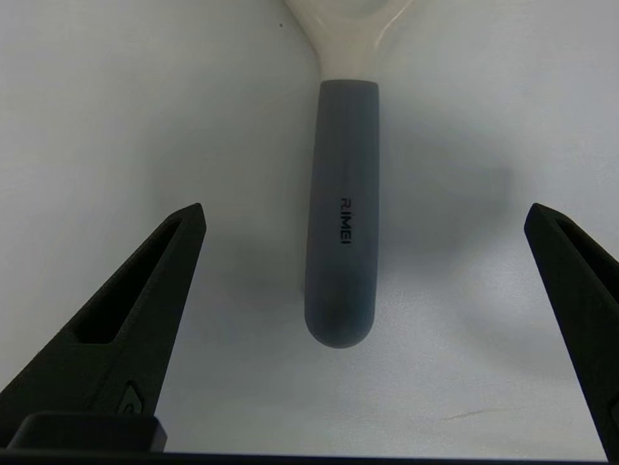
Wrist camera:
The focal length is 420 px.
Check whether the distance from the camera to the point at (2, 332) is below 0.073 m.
No
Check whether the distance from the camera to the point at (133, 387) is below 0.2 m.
Yes
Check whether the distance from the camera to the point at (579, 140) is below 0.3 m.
Yes
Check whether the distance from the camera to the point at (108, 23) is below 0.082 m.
No
